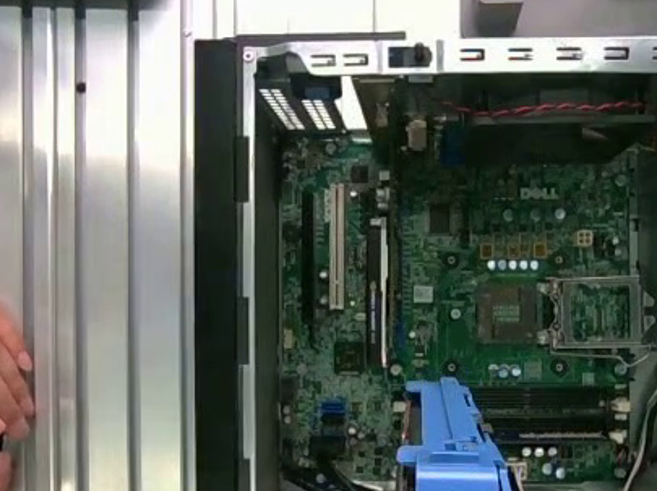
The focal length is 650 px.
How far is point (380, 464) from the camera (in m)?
0.45
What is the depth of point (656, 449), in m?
0.45
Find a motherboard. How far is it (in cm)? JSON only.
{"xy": [430, 268], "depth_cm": 45.0}
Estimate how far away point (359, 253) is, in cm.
44.6
